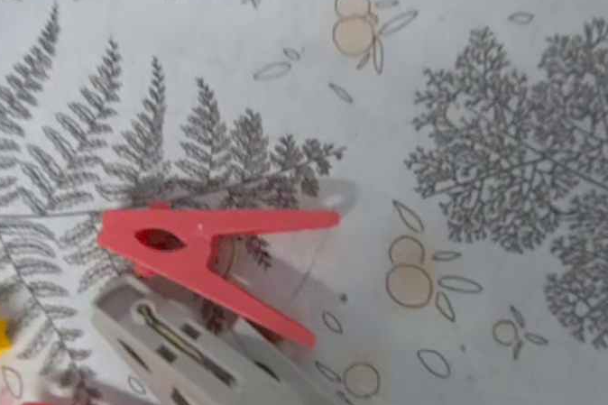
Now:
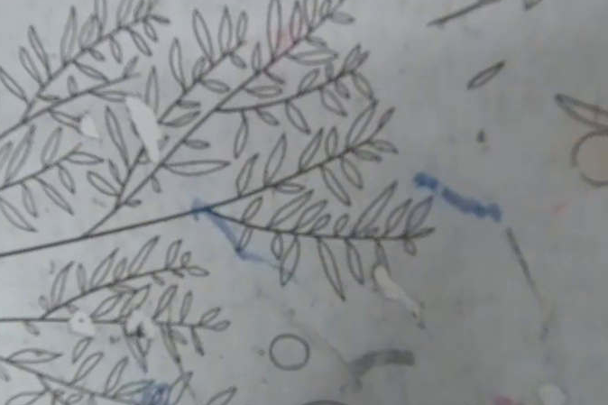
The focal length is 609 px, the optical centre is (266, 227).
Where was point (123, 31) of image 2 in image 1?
out of view
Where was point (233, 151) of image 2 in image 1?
out of view
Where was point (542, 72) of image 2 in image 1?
out of view
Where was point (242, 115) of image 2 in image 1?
out of view
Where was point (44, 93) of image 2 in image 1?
out of view
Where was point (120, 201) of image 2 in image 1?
out of view
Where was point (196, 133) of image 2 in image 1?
out of view
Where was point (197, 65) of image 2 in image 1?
out of view
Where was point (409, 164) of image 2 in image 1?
out of view
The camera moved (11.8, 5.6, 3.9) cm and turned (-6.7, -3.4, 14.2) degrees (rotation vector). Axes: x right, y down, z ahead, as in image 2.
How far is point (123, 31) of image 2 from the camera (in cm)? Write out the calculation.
Same point in image 1: out of view, so can't triangulate
Estimated depth ≈ 10.0 cm
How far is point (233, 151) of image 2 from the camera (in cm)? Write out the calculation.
Same point in image 1: out of view, so can't triangulate
Estimated depth ≈ 9.9 cm
